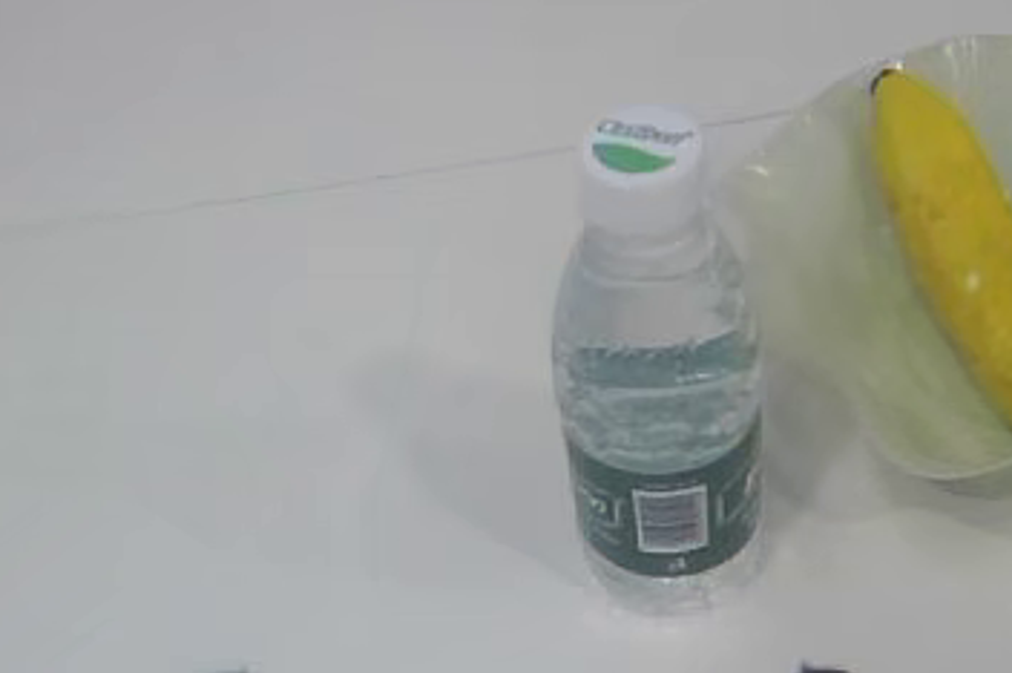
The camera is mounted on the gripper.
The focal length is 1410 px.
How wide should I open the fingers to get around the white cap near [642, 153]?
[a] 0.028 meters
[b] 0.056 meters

[a] 0.028 meters

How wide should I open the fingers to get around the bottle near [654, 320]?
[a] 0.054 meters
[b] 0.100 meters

[a] 0.054 meters

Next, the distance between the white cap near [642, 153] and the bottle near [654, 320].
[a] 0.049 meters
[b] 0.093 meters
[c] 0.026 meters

[a] 0.049 meters

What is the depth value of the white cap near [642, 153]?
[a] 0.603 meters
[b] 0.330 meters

[b] 0.330 meters

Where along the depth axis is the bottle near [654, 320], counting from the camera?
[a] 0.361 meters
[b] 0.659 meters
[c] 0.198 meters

[a] 0.361 meters

